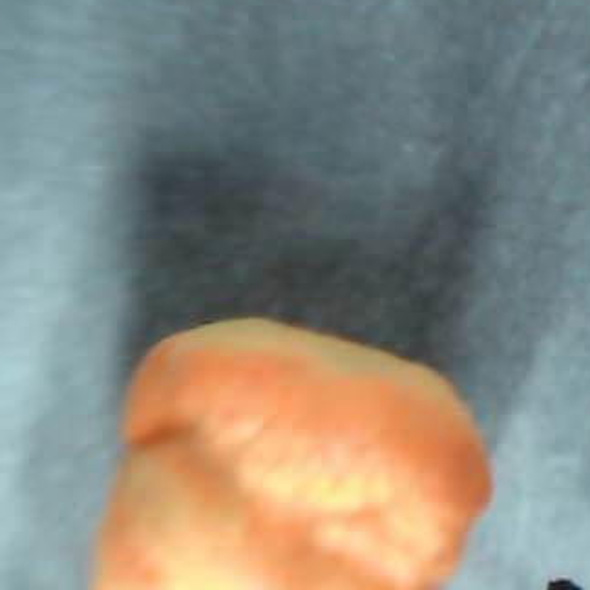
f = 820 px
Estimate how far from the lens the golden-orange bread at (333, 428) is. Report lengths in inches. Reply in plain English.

From the lens, the golden-orange bread at (333, 428) is about 4.2 in away.

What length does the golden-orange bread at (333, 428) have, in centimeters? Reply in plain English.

At full length, the golden-orange bread at (333, 428) measures close to 5.1 cm.

